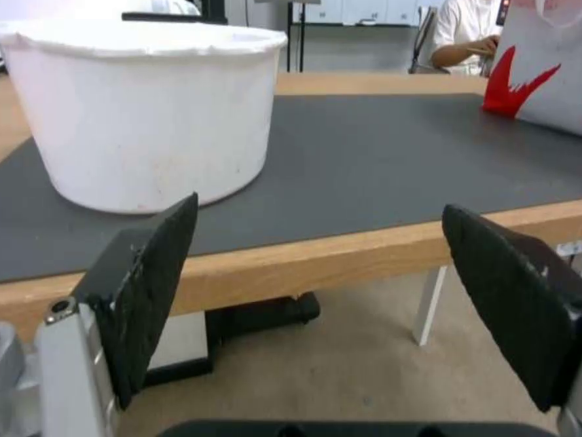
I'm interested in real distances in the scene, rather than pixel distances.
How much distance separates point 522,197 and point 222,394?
1.001 metres

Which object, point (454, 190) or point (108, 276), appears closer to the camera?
point (108, 276)

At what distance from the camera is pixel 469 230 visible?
0.111 metres

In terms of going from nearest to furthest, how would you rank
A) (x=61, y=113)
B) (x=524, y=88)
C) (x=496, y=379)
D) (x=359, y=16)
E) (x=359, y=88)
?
1. (x=61, y=113)
2. (x=524, y=88)
3. (x=359, y=88)
4. (x=496, y=379)
5. (x=359, y=16)

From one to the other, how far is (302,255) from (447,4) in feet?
7.483

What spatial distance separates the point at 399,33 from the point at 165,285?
3.470 meters

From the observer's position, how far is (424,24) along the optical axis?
2.174 m

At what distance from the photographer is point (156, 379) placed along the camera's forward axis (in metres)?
1.085

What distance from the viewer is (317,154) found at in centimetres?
37.8

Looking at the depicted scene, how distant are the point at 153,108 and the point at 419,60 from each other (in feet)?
7.668

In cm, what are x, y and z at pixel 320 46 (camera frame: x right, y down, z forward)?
(27.1, -118.6, 292.7)

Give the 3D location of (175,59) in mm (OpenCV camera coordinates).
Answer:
(-72, -75, 199)

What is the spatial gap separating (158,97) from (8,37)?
86 millimetres

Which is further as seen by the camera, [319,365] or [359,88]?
[319,365]

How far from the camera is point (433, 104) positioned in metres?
0.625

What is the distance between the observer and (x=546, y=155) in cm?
40.8

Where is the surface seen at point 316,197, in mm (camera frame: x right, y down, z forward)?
(23, -14, 291)

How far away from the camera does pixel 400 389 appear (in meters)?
1.112

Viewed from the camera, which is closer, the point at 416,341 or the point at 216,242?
the point at 216,242

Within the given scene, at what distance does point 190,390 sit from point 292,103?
85.1cm

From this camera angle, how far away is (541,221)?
0.913 ft

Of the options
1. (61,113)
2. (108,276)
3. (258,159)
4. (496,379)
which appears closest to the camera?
(108,276)

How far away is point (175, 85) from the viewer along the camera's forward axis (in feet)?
0.678
